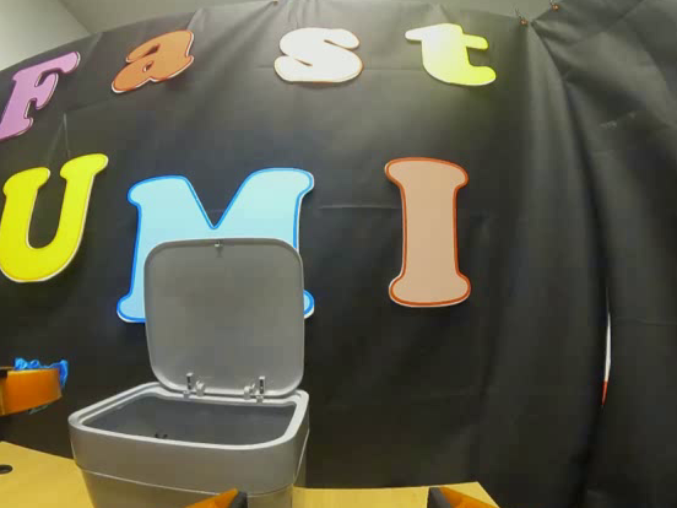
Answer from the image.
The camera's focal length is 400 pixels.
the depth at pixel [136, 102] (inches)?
Approx. 28.7 in
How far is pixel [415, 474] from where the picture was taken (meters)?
Approx. 0.622 m
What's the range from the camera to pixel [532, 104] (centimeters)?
Approx. 72.6 cm
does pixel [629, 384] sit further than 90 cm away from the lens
No
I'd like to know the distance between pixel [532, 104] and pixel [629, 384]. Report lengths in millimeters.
Approx. 661 mm
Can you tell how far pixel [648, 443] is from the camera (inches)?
Approx. 16.8 in
